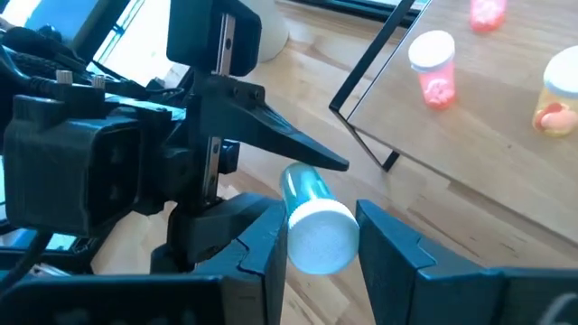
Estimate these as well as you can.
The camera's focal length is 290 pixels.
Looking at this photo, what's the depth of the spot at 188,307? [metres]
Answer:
approximately 0.035 metres
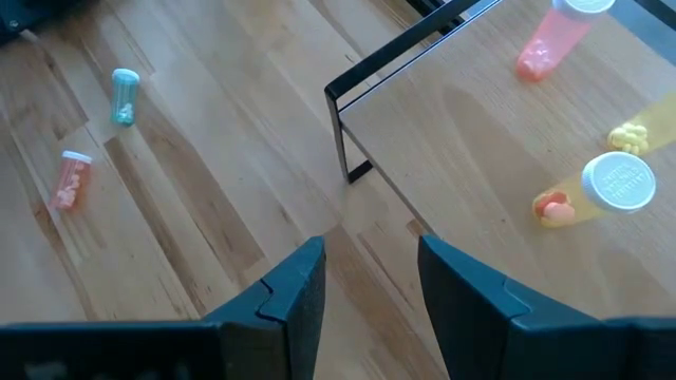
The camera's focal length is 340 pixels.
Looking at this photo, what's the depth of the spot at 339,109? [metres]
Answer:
approximately 0.235 metres
